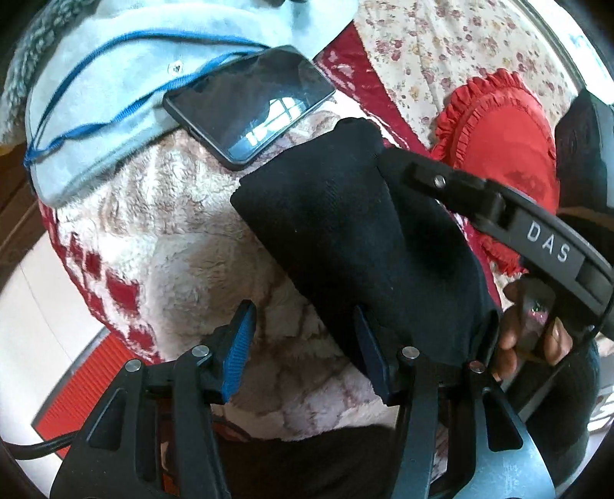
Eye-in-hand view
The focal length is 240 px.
distance from camera to the black phone at (250, 104): 13.8 cm
line length pixel (416, 402) to the black phone at (250, 104): 18.2 cm
depth to the black pants at (345, 238): 10.8 cm
nearer to lens (pixel (370, 217) / pixel (474, 173)): Pixel (370, 217)
